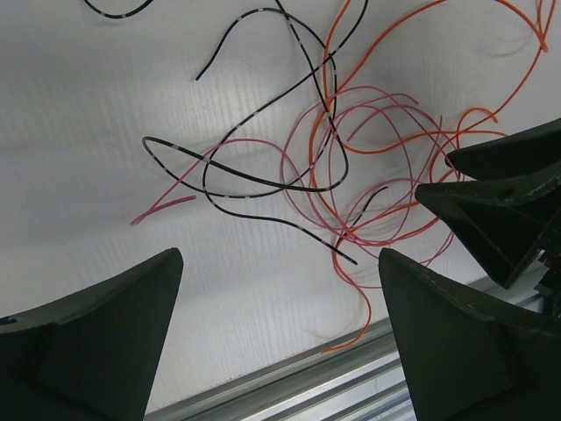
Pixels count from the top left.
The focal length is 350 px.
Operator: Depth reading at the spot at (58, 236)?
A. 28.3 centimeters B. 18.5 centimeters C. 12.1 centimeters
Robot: B.
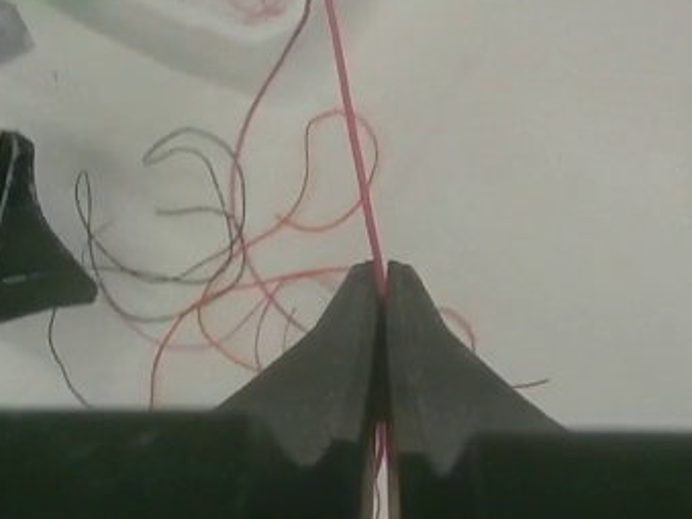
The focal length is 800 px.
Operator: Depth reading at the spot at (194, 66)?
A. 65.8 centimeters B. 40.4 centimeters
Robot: A.
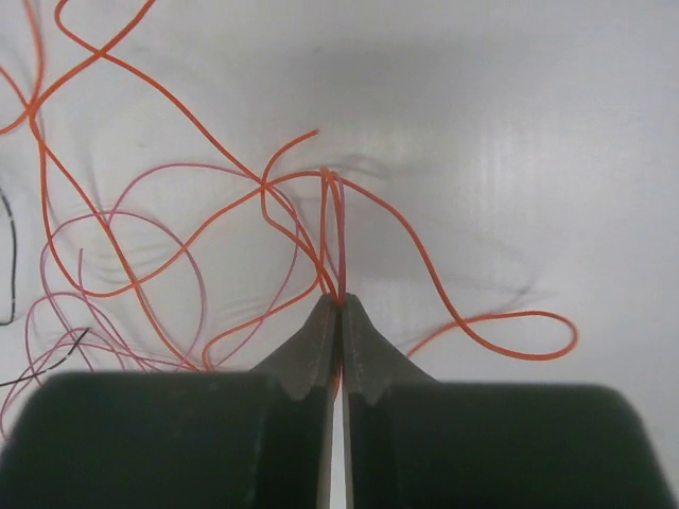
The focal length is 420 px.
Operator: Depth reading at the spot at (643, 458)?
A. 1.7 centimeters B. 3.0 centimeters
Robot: B.
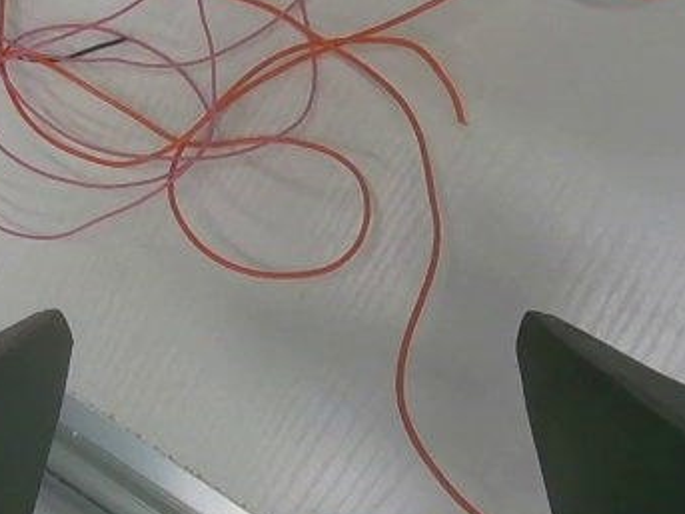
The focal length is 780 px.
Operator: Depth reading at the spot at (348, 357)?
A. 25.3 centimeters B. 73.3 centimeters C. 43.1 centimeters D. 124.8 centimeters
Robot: A.
